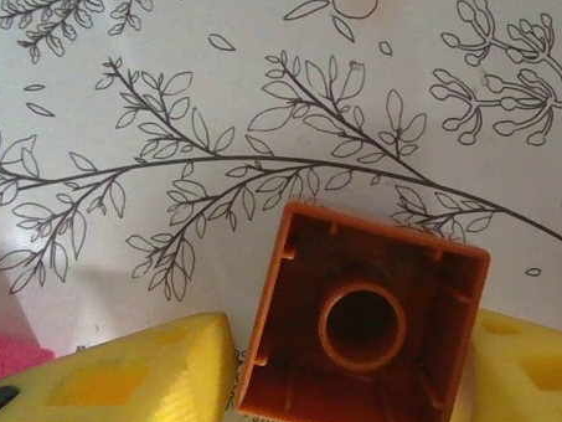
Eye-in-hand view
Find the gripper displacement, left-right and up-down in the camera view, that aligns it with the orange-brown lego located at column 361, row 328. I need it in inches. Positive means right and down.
(0.2, -0.3)

